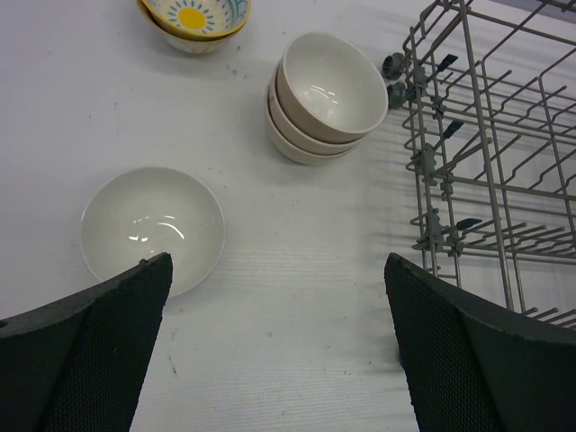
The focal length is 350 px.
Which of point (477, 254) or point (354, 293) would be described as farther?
point (477, 254)

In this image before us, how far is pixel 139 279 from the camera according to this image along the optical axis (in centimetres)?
11.9

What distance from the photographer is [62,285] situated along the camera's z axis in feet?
1.048

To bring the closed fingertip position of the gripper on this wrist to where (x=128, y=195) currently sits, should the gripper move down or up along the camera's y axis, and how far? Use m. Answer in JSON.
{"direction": "up", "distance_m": 0.046}

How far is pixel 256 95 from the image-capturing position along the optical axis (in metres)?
0.429

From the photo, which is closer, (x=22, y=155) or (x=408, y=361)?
(x=408, y=361)

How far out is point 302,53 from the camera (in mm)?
345

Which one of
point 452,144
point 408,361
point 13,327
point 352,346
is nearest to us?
point 13,327

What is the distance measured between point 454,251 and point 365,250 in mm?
103

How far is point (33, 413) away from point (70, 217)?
1.030 feet

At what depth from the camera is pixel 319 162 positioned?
383 mm

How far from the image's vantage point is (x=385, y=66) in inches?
19.03

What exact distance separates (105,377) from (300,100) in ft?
0.853

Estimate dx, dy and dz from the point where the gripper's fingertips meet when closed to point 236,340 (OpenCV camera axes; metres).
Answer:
(-0.049, 0.096, 0.198)

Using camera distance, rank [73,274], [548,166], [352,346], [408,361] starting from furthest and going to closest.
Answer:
[548,166]
[352,346]
[73,274]
[408,361]

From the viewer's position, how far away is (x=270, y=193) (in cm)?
40.0

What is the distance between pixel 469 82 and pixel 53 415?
0.614 metres

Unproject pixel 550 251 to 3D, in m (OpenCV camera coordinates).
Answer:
(0.358, 0.045, 0.484)

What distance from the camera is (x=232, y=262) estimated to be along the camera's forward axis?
0.367 meters

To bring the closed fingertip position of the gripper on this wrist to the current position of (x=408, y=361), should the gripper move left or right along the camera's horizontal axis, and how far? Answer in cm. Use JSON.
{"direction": "right", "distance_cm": 4.8}

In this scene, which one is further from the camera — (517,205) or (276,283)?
(517,205)

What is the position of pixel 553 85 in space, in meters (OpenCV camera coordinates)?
(0.446, -0.230, 0.595)

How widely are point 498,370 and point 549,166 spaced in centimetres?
59.7

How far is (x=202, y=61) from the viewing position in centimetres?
42.1

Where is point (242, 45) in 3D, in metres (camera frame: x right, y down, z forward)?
(-0.065, -0.220, 0.443)

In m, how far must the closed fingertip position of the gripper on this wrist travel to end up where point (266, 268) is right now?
0.230

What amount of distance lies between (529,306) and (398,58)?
1.215 ft
